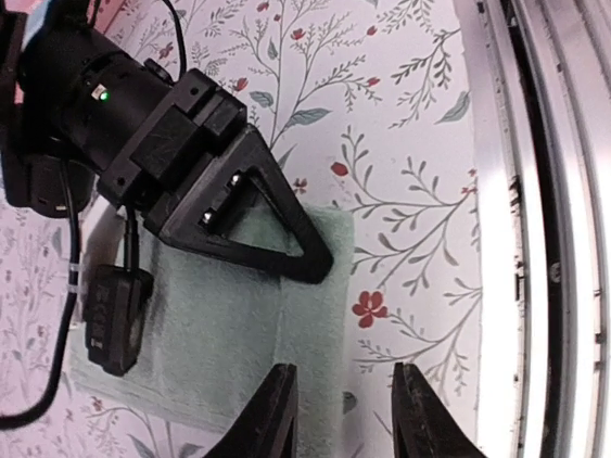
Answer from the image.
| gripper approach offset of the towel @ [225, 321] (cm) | 8.0 |
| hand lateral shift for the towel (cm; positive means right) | -6.7 |
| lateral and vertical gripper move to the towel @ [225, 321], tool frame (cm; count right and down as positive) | [-6.7, 6.1] |
